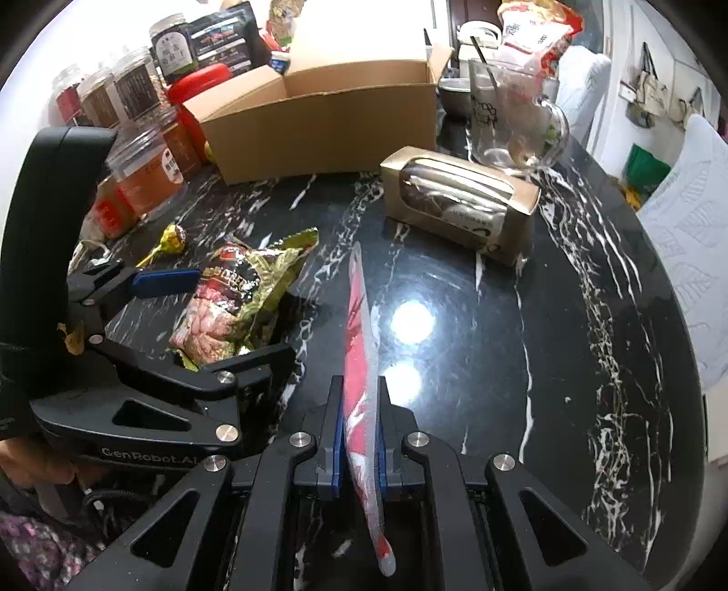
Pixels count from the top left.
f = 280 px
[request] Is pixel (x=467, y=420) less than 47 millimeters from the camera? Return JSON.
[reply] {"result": false}
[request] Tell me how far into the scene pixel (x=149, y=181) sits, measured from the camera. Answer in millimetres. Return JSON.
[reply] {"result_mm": 238}
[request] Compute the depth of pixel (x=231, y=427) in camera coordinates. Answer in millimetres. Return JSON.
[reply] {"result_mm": 79}
